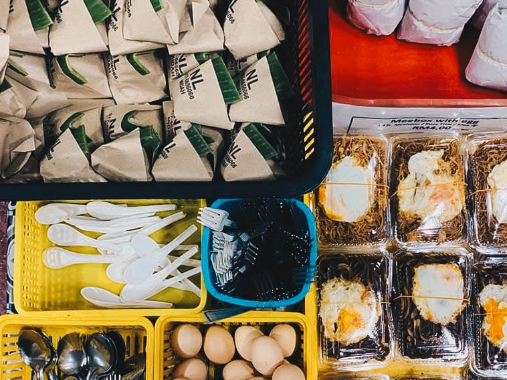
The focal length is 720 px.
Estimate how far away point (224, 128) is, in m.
0.806
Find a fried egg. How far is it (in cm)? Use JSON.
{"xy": [430, 191], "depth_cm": 94.9}
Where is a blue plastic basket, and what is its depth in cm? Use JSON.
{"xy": [254, 302], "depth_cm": 86.0}
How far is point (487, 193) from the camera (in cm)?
96.5
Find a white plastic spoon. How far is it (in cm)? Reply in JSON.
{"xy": [116, 300], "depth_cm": 94.9}
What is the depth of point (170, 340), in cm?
93.3
